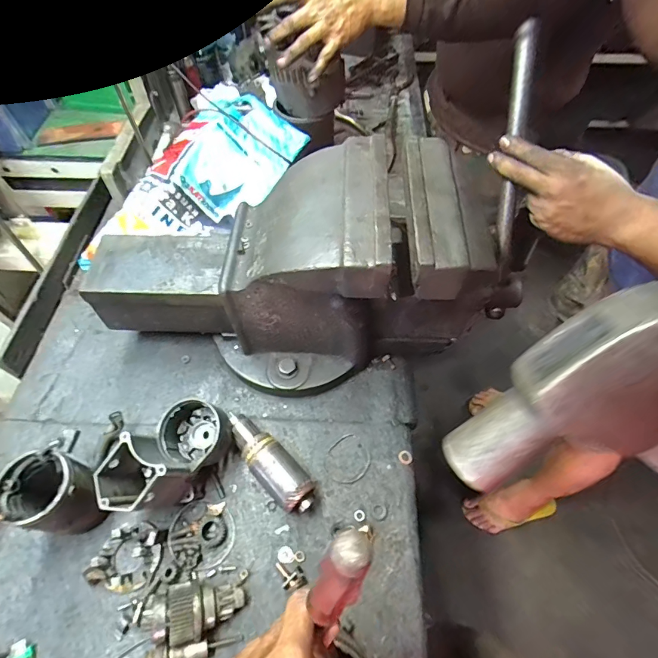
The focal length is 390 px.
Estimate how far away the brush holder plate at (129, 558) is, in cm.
45.2
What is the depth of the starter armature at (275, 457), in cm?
50.6
